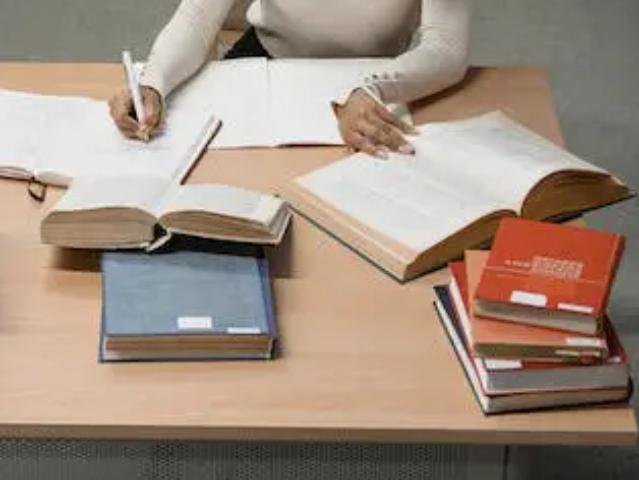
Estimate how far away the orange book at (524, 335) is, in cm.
208.8
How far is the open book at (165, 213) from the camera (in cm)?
232.8
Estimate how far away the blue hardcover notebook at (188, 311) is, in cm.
223.2
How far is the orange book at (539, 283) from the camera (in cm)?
211.2
